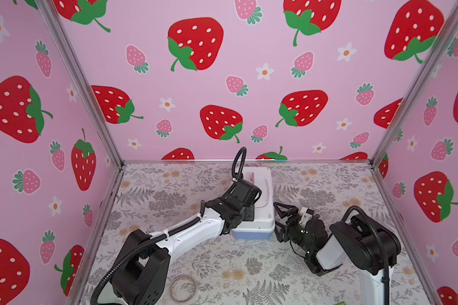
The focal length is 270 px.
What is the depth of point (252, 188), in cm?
70.7
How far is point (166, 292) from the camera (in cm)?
87.1
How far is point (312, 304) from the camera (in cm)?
84.7
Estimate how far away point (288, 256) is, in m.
0.95
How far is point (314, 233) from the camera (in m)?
0.79
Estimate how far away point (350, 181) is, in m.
1.18
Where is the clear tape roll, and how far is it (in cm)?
(182, 288), 88.2 cm
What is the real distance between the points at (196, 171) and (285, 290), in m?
0.63
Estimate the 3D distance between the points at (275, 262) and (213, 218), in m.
0.42
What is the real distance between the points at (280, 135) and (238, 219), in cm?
61.8
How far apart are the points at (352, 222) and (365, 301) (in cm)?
18.7
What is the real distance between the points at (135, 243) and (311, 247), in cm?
56.2
